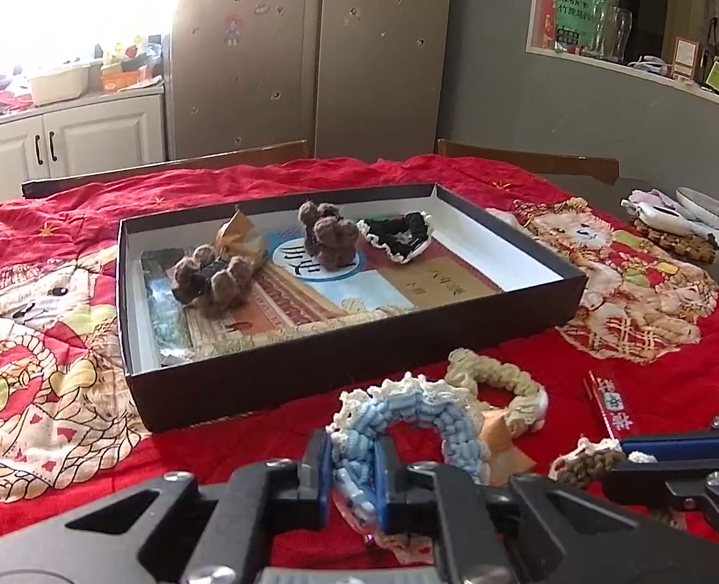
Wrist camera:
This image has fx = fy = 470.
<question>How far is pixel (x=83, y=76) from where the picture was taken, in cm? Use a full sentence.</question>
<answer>Seen from the camera, pixel (x=83, y=76) lies at a depth of 143.3cm.</answer>
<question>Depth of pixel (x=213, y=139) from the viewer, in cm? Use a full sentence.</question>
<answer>The z-distance from the camera to pixel (x=213, y=139) is 132.5cm.</answer>
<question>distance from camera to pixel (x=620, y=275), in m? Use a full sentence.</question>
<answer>Relative to the camera, pixel (x=620, y=275) sits at a depth of 0.432m.</answer>
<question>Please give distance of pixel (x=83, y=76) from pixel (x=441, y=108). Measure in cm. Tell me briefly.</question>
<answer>Straight-line distance, pixel (x=83, y=76) to pixel (x=441, y=108): 137.6cm.</answer>
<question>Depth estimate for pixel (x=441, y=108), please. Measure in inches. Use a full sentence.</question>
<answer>Pixel (x=441, y=108) appears at a camera distance of 65.6in.</answer>
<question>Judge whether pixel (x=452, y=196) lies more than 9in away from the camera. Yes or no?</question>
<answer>yes</answer>
